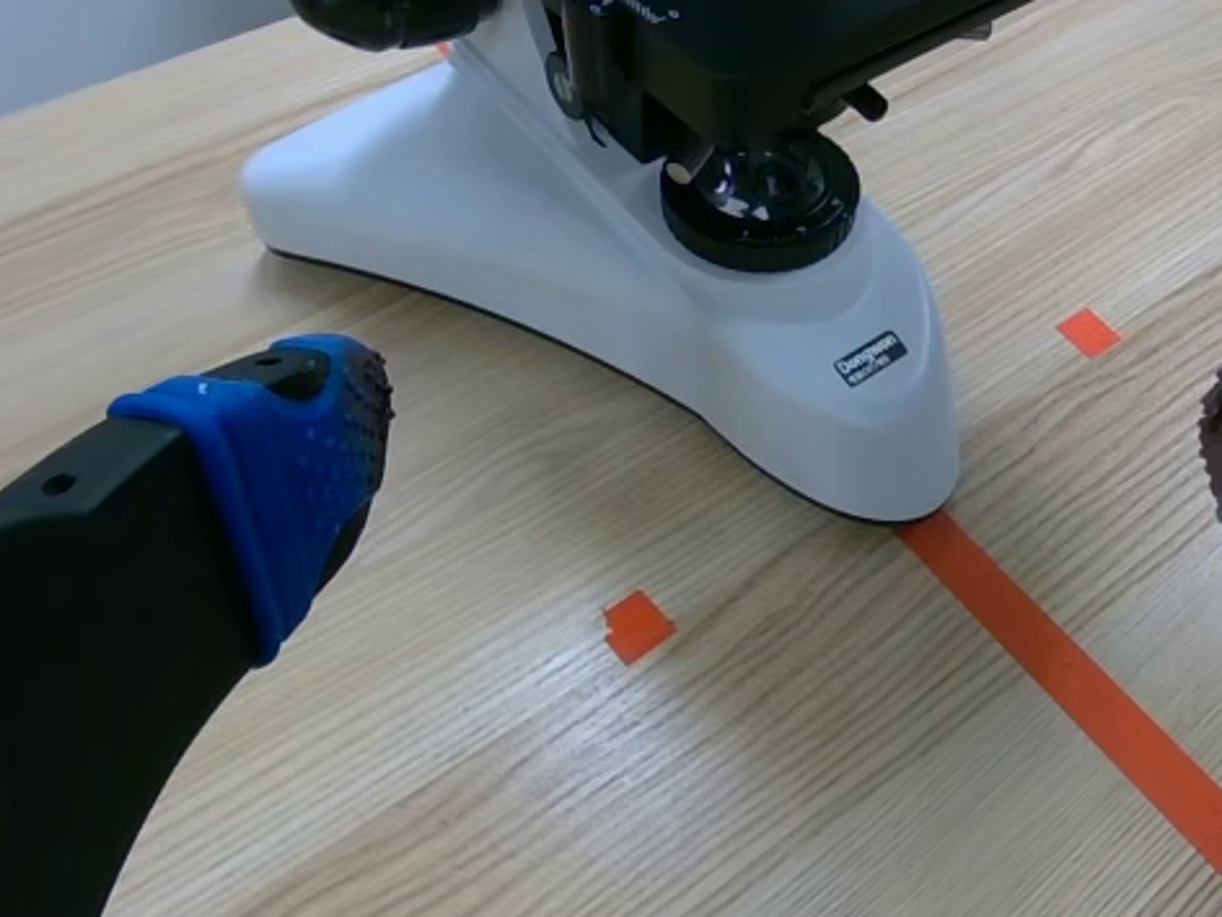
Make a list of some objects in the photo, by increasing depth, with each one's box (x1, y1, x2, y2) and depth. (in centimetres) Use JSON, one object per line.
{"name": "orange tape strip", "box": [606, 591, 676, 666], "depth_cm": 32.2}
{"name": "orange tape square", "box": [1056, 308, 1121, 357], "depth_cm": 40.3}

